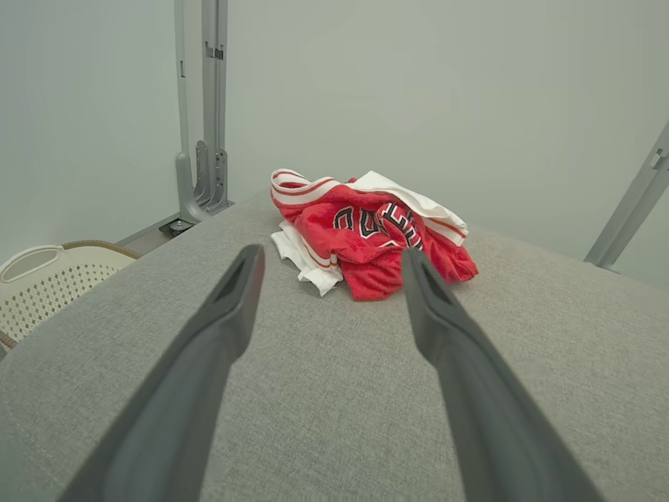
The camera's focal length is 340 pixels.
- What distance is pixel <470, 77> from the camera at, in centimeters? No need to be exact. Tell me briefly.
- Pixel <470, 77> lies at roughly 65cm from the camera.
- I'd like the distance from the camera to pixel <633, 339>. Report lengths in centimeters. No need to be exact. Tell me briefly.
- In camera coordinates, pixel <633, 339> has a depth of 32cm.
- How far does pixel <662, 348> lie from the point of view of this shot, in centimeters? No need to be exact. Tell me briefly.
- Pixel <662, 348> lies at roughly 31cm from the camera.
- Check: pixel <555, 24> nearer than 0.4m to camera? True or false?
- false
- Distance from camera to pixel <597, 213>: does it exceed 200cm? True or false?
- false
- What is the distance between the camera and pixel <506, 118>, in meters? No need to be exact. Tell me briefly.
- Relative to the camera, pixel <506, 118> sits at a depth of 0.66m.
